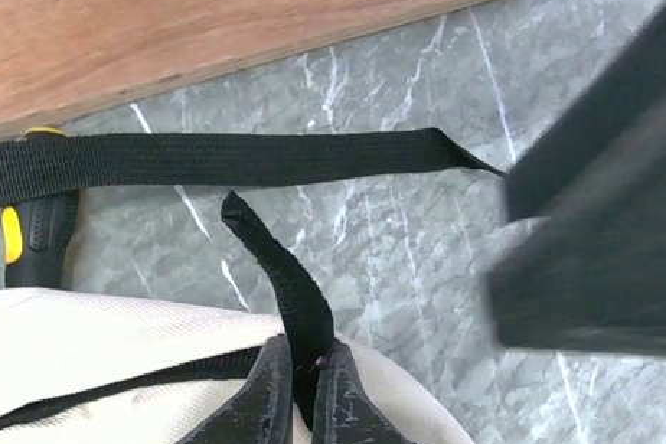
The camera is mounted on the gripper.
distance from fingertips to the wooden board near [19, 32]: 241 mm.
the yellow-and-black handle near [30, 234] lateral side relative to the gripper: Left.
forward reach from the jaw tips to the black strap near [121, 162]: 126 mm.
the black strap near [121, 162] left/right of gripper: Left.
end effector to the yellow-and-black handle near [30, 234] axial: 91 mm.
